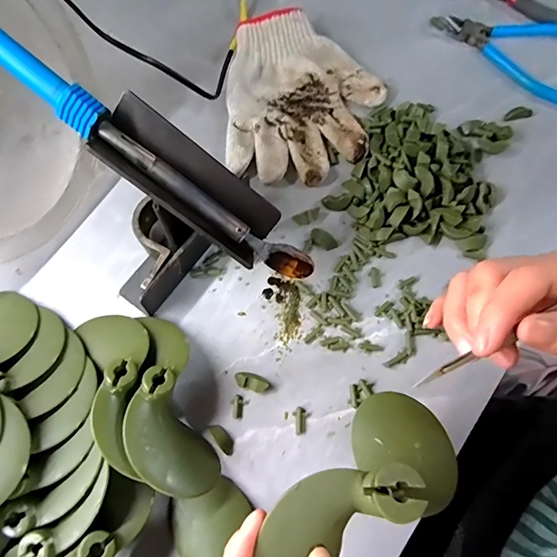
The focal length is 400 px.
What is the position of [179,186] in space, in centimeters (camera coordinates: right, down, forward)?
(-7.0, -6.2, 29.1)

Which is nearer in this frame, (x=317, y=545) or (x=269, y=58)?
(x=317, y=545)

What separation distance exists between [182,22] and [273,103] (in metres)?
0.157

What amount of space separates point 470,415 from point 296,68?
1.200 feet

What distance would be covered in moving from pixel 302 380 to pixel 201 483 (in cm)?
11.4

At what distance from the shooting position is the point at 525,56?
47.5 centimetres

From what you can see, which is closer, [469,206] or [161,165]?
[161,165]

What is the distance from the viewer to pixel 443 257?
1.244ft

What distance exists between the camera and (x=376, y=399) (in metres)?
0.268

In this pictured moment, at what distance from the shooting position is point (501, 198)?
40.3 centimetres

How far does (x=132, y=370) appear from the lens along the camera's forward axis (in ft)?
0.933

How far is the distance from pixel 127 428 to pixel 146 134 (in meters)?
0.203

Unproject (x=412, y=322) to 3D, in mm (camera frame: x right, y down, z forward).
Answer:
(113, 39, 347)

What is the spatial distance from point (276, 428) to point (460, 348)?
6.29 inches

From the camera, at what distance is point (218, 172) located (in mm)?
302

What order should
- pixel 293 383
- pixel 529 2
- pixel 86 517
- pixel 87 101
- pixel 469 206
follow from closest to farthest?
1. pixel 86 517
2. pixel 87 101
3. pixel 293 383
4. pixel 469 206
5. pixel 529 2

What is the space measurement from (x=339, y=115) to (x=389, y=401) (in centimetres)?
28.8

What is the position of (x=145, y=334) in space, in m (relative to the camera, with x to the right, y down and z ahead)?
(-0.108, 0.047, 0.317)

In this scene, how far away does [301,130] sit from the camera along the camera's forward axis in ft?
1.365

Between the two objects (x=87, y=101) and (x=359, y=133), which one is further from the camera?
(x=359, y=133)

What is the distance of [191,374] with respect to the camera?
0.328m

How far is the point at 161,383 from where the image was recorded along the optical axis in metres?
0.282

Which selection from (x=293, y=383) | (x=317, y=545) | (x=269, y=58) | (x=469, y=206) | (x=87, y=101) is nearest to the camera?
(x=317, y=545)
